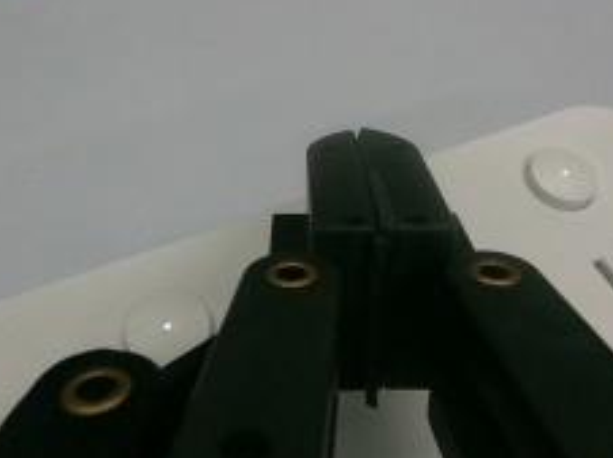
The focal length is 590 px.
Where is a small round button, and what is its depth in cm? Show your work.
Location: (560, 174)
Edge pixels: (527, 180), (595, 180)
Size in pixels = 595 - 527 = 68 px
Actual size ≈ 1.5 cm
Depth = focal length × actual size / size in pixels = 590 × 1.5 / 68 = 13.0 cm
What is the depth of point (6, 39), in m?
0.184
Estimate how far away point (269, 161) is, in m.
0.163
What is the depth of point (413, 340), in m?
0.084
